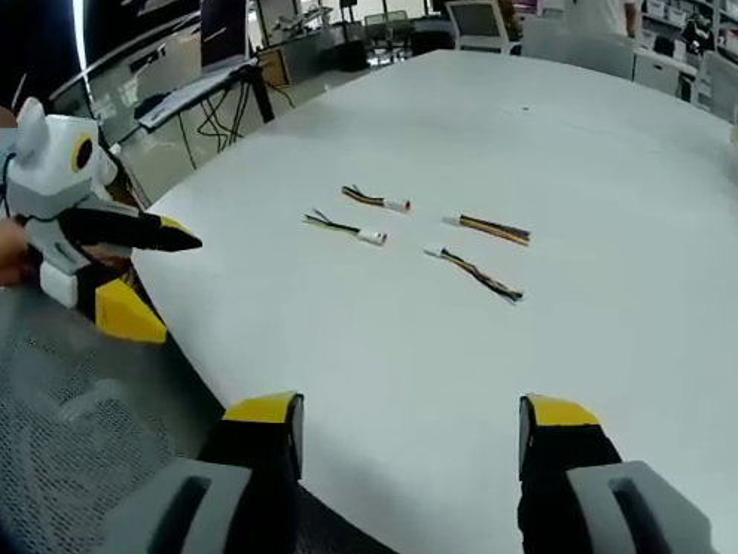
[request] Distance from camera to the spot at pixel [176, 399]: does it exceed 5.9 inches? (yes/no)
[reply] Yes.
[request] What depth would a depth sensor at the camera report for the spot at pixel [482, 314] in inches? A rough figure will do.
[reply] 8
[request] Is the spot at pixel [183, 365] nearer to the point the photo was taken from than the spot at pixel [647, 289]? (yes/no)
[reply] No.
